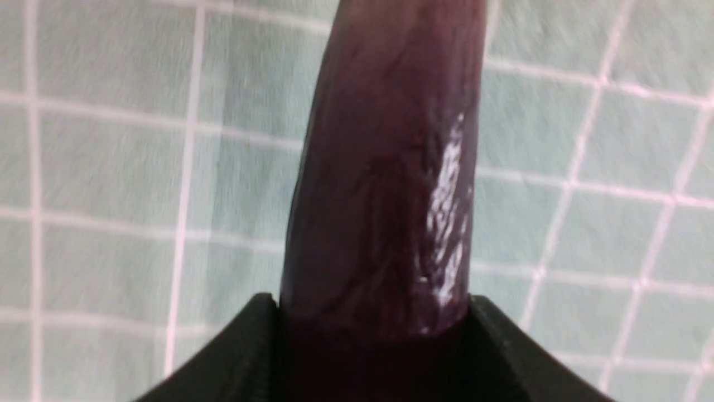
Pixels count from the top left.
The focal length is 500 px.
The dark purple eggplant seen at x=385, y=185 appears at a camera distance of 0.084 m.
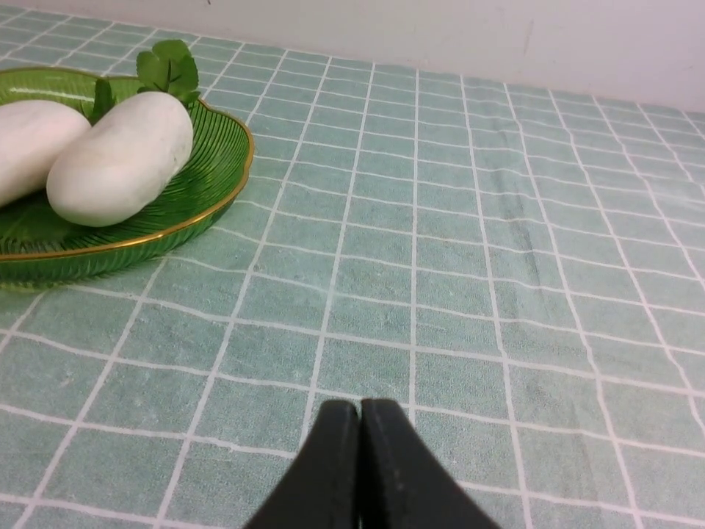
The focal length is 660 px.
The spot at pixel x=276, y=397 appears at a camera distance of 0.309 m.
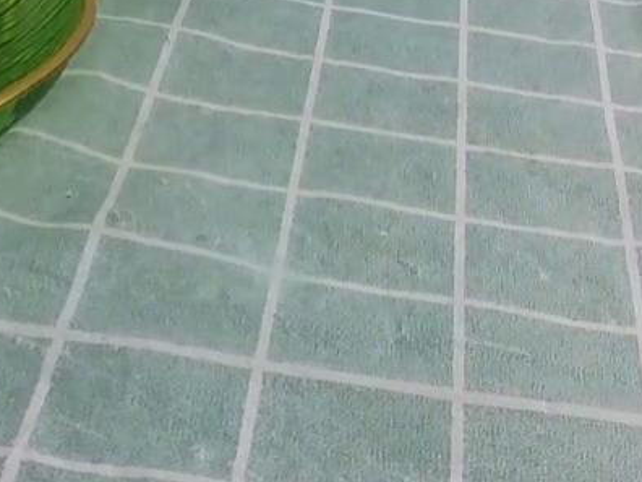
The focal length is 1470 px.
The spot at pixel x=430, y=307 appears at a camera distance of 0.379 m.
